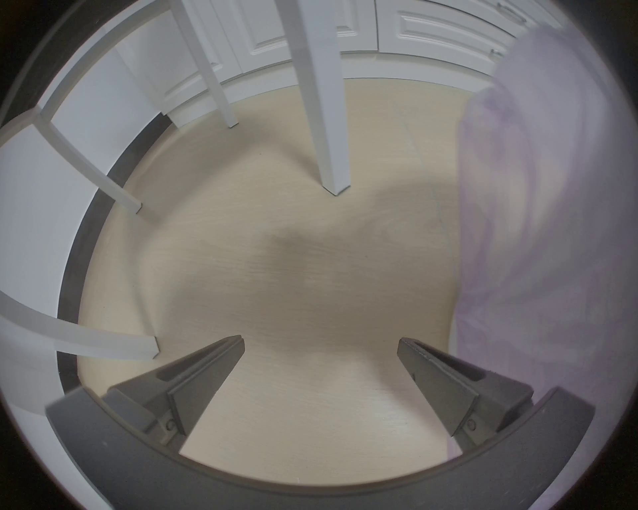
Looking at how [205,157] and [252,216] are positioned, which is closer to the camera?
[252,216]

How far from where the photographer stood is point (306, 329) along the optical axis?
0.488ft

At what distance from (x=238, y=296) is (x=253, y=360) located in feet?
0.221

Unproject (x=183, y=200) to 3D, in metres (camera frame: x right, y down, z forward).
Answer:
(-0.249, -0.103, 0.261)

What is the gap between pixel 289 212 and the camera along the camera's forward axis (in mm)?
199

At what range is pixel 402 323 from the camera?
136 mm

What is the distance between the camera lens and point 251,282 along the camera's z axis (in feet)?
0.575

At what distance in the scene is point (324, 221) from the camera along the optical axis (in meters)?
0.187

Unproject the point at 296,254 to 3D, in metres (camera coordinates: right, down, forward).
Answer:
(-0.022, -0.002, 0.178)

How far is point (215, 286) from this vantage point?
0.596 ft

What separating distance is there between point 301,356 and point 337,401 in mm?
52

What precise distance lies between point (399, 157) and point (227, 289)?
279 millimetres

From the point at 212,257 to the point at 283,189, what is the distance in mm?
128

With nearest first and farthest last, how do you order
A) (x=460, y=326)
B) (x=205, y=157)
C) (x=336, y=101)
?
1. (x=336, y=101)
2. (x=460, y=326)
3. (x=205, y=157)

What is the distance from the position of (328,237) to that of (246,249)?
9.6 cm

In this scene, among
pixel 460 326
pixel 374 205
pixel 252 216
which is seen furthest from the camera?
pixel 252 216

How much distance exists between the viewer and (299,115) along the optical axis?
11.80 inches

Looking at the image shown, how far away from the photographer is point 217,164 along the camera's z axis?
0.281 metres

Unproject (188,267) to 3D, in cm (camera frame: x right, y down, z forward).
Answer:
(-17.5, 1.5, 19.9)

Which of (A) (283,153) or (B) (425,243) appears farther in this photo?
(A) (283,153)

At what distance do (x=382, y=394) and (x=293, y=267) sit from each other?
145mm

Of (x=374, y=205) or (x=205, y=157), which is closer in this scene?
(x=374, y=205)

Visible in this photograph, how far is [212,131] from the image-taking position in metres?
0.364
